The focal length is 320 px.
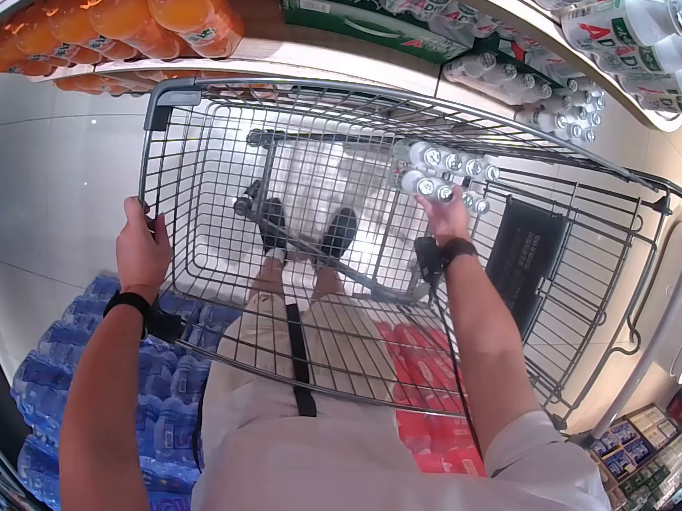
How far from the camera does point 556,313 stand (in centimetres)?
45.8

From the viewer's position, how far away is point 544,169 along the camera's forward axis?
46.74 inches

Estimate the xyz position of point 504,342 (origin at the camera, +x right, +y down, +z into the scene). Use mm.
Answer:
(202, 109, 345)

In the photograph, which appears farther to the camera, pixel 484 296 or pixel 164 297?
pixel 164 297

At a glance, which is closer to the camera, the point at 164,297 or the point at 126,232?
the point at 126,232

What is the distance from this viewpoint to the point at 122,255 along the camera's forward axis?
1.109ft

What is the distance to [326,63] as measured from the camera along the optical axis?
54.5cm

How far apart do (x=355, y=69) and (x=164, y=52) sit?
1.320 ft

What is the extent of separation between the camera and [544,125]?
522 mm

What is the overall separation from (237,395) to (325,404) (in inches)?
5.57

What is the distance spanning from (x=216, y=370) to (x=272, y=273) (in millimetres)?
681

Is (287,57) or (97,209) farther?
(97,209)

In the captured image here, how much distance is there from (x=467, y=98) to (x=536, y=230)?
32.4 cm

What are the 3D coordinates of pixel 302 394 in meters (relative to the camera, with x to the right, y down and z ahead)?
(-0.056, 0.190, 0.404)

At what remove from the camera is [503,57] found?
43.1 centimetres

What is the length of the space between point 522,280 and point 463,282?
20.1 centimetres

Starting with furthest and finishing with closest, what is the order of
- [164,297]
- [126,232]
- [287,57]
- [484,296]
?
1. [164,297]
2. [287,57]
3. [484,296]
4. [126,232]

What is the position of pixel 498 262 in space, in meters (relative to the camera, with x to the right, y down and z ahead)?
(0.319, 0.014, 0.588)

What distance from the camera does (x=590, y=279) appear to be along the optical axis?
403 millimetres

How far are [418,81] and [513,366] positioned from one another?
0.559m

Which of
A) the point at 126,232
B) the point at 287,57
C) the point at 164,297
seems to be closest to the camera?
the point at 126,232

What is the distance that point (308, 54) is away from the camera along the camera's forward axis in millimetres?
535

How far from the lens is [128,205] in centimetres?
33.2
